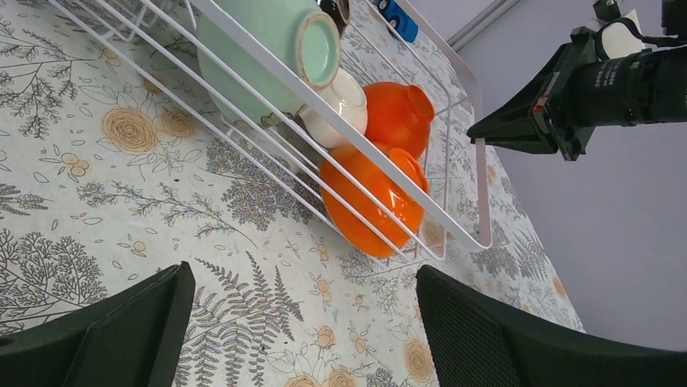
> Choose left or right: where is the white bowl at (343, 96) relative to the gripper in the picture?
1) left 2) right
2) right
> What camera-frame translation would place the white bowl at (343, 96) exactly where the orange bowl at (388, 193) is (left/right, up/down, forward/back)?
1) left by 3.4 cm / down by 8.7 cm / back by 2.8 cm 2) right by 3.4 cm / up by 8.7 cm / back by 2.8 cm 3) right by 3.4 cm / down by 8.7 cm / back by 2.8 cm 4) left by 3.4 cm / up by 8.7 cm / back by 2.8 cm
3) right by 3.4 cm / down by 8.7 cm / back by 2.8 cm
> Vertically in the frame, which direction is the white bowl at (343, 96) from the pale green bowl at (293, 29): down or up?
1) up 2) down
2) down
